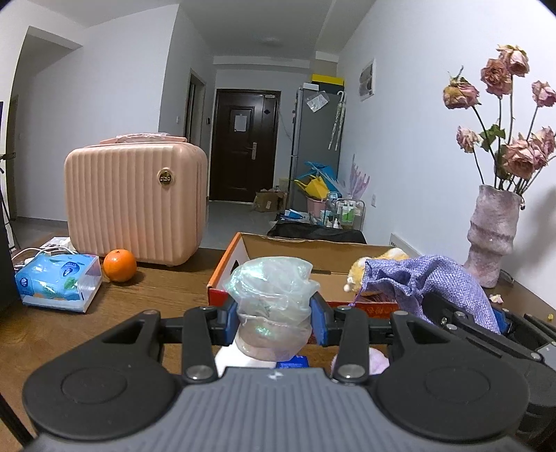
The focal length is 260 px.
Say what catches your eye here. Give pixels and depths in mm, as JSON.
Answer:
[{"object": "translucent iridescent bag", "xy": [272, 299], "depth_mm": 126}, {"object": "orange cardboard box", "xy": [299, 248], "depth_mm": 508}, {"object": "pink suitcase", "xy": [133, 198], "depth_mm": 418}, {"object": "tissue pack", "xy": [57, 281], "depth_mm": 274}]

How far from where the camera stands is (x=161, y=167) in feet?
1.332

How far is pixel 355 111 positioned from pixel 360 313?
2.655 metres

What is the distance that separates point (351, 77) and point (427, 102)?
1685 millimetres

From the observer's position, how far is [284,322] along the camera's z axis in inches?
4.90

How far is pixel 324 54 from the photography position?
3030 mm

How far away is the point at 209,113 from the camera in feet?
13.388

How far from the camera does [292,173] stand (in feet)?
9.758

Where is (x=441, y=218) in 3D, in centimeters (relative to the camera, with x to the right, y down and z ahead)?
(73.7, -6.2, 99.9)

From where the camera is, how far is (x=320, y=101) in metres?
2.695

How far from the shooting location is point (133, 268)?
40.3cm

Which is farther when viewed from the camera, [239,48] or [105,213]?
[239,48]

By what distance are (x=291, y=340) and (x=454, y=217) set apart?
1072 millimetres

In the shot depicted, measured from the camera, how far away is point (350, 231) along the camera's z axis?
1233 millimetres

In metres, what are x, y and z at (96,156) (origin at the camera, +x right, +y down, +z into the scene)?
(-0.338, -0.144, 0.389)

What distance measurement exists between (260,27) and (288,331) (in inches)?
147.63

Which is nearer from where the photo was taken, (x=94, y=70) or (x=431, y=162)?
(x=431, y=162)

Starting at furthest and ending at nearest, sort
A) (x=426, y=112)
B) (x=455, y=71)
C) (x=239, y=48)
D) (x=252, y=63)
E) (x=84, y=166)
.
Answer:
(x=252, y=63) → (x=239, y=48) → (x=426, y=112) → (x=455, y=71) → (x=84, y=166)
